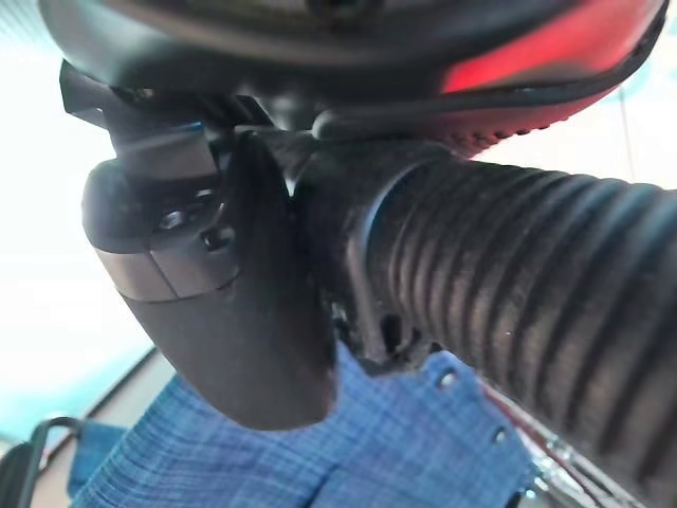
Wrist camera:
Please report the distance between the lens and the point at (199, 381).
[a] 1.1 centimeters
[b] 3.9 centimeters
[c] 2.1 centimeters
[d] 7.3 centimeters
d
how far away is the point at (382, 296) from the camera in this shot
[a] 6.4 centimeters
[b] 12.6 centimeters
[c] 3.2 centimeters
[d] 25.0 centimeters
a
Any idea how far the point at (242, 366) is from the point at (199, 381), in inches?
0.4 inches.
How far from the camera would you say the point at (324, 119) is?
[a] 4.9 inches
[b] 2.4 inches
b
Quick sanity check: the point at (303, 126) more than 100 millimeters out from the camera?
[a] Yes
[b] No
b
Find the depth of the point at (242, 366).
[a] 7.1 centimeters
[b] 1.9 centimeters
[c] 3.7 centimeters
a
